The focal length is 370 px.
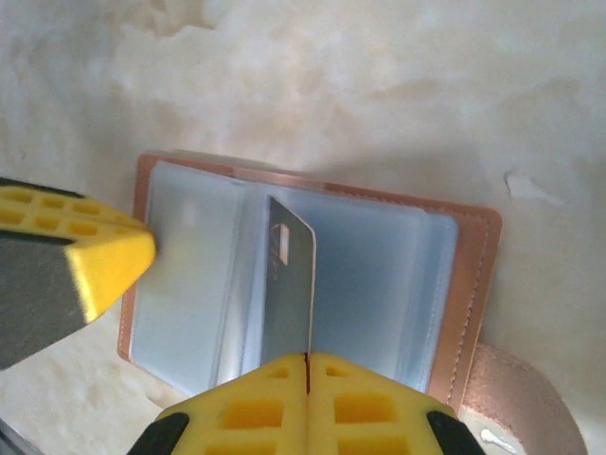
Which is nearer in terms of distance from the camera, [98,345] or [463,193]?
[463,193]

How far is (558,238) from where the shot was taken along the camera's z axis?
103 millimetres

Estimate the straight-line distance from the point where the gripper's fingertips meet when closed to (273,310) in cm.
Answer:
3.9

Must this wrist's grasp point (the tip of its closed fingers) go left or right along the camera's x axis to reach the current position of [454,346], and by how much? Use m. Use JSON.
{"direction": "right", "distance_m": 0.046}

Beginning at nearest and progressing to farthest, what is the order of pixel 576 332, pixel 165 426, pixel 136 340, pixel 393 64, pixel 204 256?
pixel 165 426 → pixel 576 332 → pixel 393 64 → pixel 204 256 → pixel 136 340

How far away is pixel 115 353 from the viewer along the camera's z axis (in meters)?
0.203

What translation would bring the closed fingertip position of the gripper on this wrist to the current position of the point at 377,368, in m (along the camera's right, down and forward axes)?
(0.024, 0.009, 0.028)

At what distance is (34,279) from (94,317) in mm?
27

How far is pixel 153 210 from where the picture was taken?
180 mm

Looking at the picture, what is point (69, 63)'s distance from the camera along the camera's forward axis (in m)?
0.210

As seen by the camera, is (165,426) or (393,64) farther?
(393,64)

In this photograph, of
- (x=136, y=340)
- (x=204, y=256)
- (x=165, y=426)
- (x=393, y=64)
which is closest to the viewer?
(x=165, y=426)

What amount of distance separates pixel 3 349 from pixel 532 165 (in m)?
0.185

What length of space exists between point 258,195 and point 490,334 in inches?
3.66

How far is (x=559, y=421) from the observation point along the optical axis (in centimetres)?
10.5

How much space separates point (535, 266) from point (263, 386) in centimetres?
8.4

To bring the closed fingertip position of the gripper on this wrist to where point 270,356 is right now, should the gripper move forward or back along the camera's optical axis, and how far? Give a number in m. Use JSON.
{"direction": "forward", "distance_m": 0.039}

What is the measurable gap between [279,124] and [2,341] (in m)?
0.127

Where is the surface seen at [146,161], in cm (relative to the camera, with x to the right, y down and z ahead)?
(-7.7, -3.4, 18.2)

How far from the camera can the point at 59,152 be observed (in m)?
0.219

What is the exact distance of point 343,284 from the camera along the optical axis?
0.126 m

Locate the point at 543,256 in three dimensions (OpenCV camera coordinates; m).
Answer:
(0.068, 0.007, 0.105)

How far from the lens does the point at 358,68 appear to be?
129mm

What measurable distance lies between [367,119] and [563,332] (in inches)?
3.44

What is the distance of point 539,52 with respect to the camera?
4.06 inches

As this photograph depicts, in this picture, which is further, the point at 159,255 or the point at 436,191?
the point at 159,255

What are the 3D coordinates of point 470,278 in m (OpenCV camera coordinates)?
(0.051, 0.014, 0.113)
